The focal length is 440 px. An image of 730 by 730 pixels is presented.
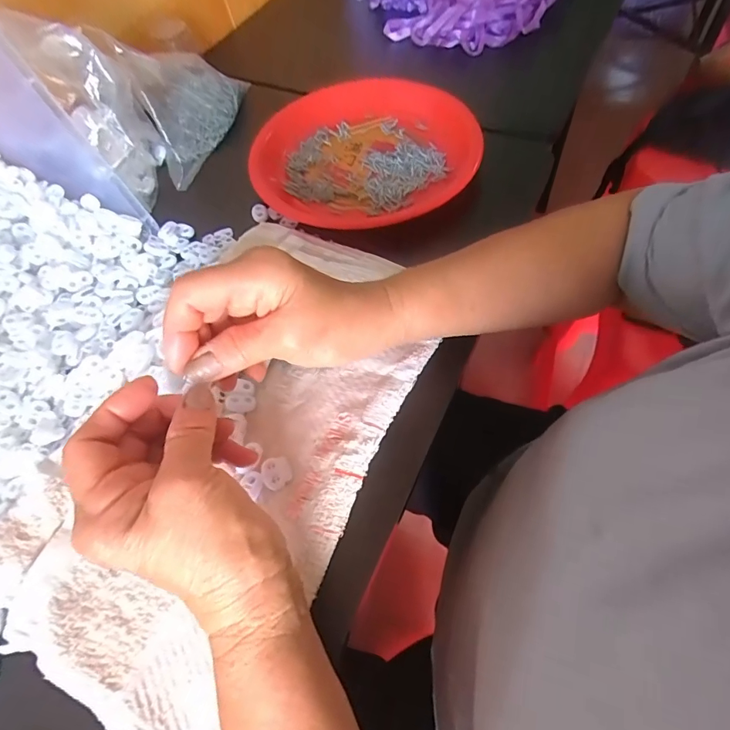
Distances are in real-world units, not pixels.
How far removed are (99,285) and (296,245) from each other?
0.575 ft

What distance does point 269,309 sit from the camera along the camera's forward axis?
24.0cm

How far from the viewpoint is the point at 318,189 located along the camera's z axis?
448 mm

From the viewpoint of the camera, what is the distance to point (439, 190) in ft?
1.39

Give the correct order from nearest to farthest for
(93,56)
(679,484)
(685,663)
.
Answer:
(685,663) < (679,484) < (93,56)

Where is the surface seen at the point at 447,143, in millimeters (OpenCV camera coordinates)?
(85, -229, 450)

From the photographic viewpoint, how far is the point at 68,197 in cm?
42.4

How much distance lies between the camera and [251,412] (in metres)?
0.33

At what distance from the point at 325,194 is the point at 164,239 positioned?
161mm

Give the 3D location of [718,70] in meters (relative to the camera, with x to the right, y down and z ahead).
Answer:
(0.859, -0.714, 1.034)

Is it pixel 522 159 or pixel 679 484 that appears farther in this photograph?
pixel 522 159

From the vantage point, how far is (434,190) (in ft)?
1.41

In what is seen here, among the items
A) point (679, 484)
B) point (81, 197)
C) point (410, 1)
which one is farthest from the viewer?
point (410, 1)

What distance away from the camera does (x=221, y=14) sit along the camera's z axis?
636 millimetres

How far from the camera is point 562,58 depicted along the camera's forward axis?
26.06 inches

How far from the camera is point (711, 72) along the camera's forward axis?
1.03 meters

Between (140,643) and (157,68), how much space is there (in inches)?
19.54

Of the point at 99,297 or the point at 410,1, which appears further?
the point at 410,1

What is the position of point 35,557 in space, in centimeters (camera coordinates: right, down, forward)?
(-21.3, 12.4, 29.5)

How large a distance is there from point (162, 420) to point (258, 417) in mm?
82

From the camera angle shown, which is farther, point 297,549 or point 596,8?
point 596,8

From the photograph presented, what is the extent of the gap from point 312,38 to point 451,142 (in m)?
0.37

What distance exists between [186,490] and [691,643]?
0.688 ft
